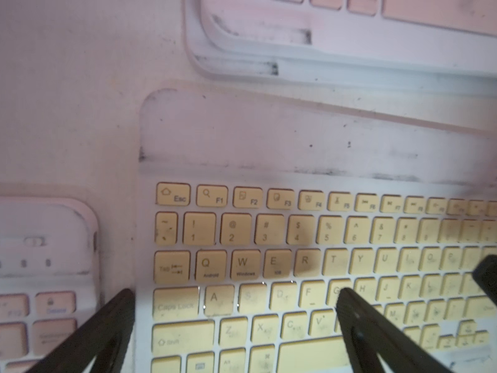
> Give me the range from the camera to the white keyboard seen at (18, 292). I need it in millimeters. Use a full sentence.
The z-distance from the camera to the white keyboard seen at (18, 292) is 84 mm.
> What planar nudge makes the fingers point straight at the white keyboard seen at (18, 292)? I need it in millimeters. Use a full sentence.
Depth aside, aligning with the white keyboard seen at (18, 292) needs a move of 88 mm left and 13 mm up.
